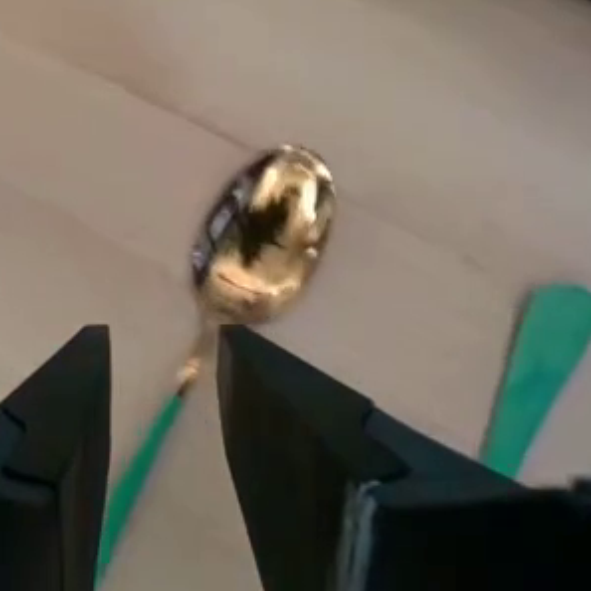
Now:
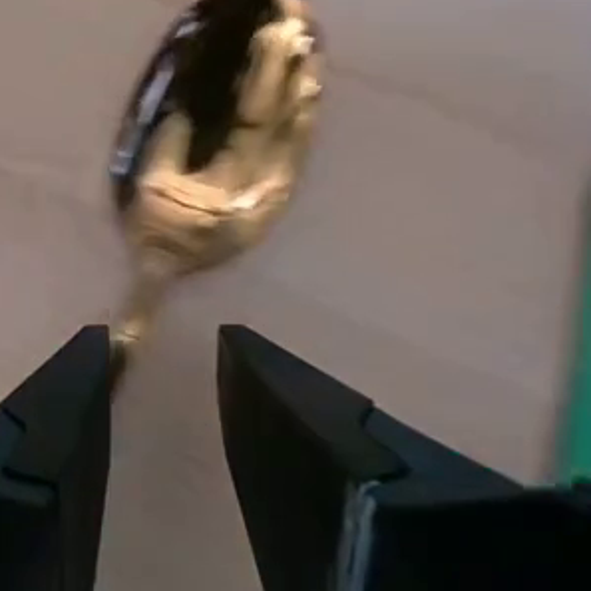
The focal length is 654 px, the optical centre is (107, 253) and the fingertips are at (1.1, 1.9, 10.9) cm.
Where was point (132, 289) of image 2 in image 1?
[199, 337]
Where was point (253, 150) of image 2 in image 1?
[279, 262]
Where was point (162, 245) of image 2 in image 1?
[221, 310]
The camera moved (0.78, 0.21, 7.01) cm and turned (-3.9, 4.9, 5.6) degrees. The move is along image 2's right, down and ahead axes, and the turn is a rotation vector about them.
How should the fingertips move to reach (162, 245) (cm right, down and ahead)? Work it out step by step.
Match in image 1: (221, 310)
Lens distortion: small, but the point shifts too little to triangulate reliably
Depth ≈ 12.0 cm
Right of the camera = (x - centre x) · depth / focal length = (162 - 107) · 12.0 / 654 = 1.0 cm
Down from the camera = (y - centre y) · depth / focal length = (245 - 253) · 12.0 / 654 = -0.1 cm
From the fingertips = (right, down, depth) - fingertips = (1.0, -0.1, 12.0) - (1.1, 1.9, 10.9) = (-0.1, -2.0, 1.1) cm
Would the fingertips close on that exact spot? no
